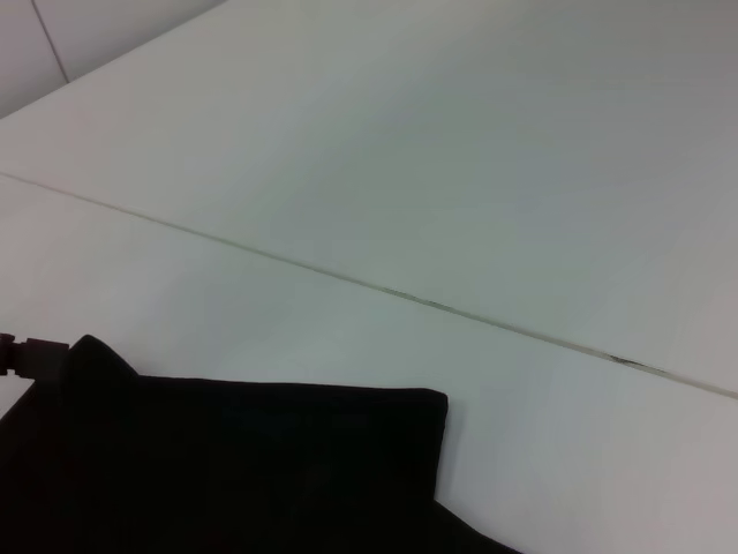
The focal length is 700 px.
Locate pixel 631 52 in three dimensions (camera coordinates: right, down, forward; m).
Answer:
(0.239, -0.212, 0.662)

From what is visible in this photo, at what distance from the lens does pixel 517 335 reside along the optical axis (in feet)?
1.271

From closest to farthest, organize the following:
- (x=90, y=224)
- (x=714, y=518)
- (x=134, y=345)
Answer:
(x=714, y=518) → (x=134, y=345) → (x=90, y=224)

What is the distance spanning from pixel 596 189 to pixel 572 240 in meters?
0.063

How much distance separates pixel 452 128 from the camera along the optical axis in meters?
0.593

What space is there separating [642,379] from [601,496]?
0.243 feet

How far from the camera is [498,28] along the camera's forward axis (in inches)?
29.78

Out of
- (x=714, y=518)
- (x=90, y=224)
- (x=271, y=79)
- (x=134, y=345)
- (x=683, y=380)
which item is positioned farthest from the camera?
(x=271, y=79)

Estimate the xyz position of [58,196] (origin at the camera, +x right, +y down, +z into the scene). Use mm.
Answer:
(-269, -69, 596)

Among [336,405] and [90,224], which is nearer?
[336,405]

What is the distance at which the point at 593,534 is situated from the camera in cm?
29.0

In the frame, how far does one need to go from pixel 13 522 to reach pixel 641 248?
0.372 m

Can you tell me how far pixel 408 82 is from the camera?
680 mm

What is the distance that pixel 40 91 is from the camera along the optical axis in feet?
2.686

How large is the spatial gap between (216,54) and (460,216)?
0.465 m

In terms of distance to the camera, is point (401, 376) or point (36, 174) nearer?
point (401, 376)

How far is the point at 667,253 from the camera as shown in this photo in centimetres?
42.4

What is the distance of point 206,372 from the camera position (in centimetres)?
39.8

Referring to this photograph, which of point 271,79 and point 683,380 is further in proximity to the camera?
point 271,79

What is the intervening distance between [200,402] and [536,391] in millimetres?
175

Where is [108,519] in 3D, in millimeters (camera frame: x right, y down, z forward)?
(-122, 110, 321)

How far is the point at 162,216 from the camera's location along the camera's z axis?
1.790ft

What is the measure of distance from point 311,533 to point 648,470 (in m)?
0.150
